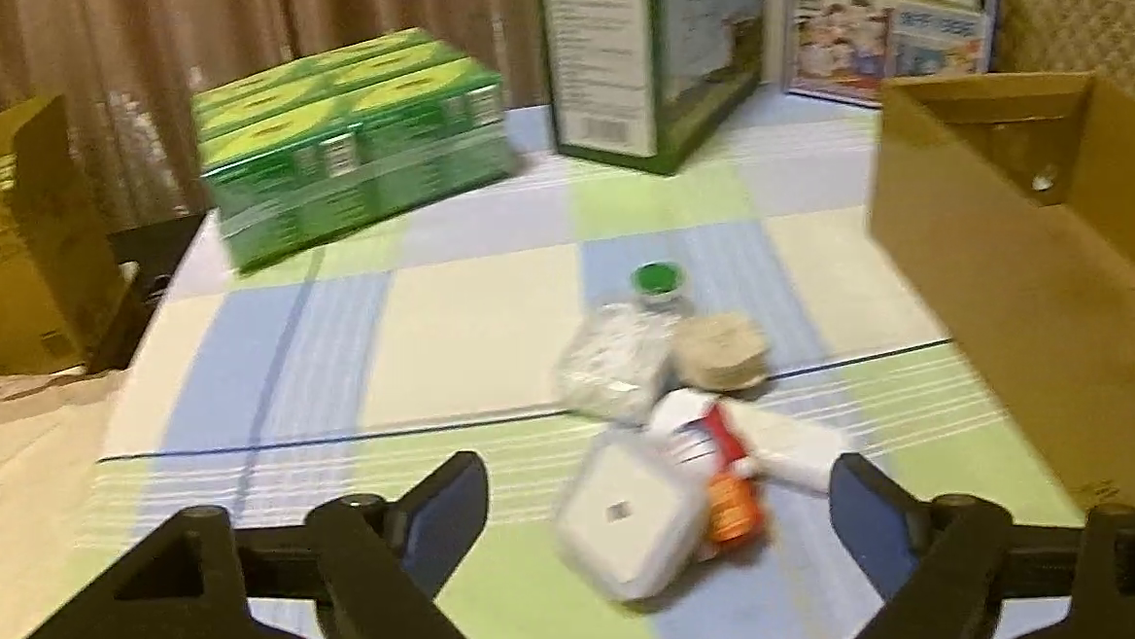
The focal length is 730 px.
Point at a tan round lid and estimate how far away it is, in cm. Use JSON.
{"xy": [722, 348], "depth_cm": 40.5}
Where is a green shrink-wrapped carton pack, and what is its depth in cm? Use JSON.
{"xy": [356, 137], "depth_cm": 53.8}
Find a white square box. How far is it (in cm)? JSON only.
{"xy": [628, 526], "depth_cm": 30.7}
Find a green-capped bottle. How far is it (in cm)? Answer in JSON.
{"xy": [657, 283], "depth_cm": 46.3}
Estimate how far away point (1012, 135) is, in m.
0.527
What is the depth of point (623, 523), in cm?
30.9
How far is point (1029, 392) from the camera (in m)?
0.370
